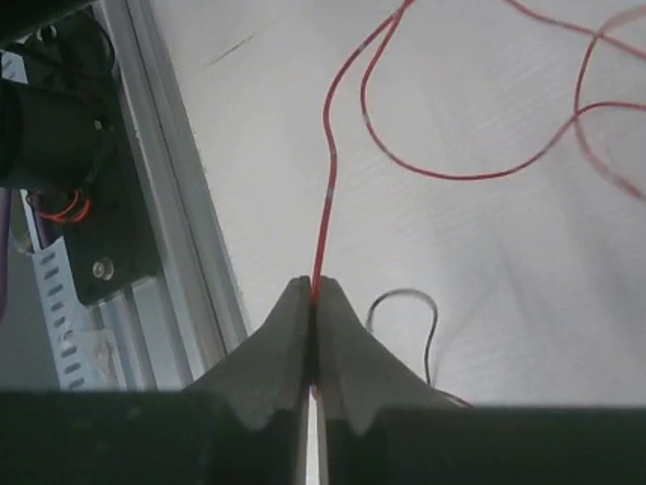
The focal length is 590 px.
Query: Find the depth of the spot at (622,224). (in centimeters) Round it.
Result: It's 22 centimeters away.
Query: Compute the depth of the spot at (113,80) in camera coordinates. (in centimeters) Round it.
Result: 36 centimeters.
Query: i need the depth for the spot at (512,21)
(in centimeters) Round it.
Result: It's roughly 24 centimeters from the lens.
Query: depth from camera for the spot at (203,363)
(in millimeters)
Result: Maybe 327 millimeters.
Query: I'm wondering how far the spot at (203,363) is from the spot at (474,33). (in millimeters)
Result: I'd say 218 millimeters.
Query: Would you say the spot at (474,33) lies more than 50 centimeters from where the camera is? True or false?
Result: false
